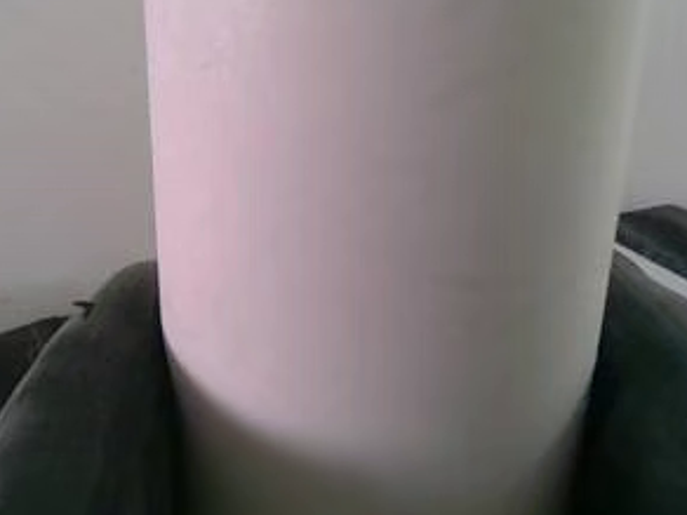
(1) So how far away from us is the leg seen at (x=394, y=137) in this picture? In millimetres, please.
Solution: 61 mm
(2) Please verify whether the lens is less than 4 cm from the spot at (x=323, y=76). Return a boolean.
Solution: false
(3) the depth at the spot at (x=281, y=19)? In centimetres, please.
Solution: 6.1 cm
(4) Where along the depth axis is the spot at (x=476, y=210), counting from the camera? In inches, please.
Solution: 2.5 in
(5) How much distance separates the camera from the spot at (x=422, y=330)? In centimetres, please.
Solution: 6.5 cm
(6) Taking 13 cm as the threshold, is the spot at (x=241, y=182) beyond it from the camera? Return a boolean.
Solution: false
